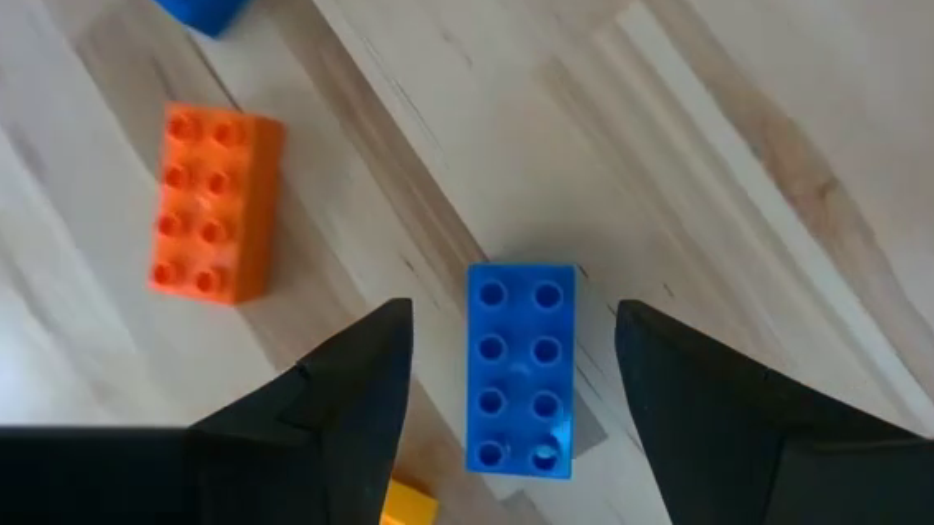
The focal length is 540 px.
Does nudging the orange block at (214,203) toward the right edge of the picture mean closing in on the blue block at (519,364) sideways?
yes
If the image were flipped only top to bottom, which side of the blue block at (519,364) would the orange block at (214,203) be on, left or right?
left
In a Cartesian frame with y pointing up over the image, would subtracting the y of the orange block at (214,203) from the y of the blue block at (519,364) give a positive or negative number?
negative
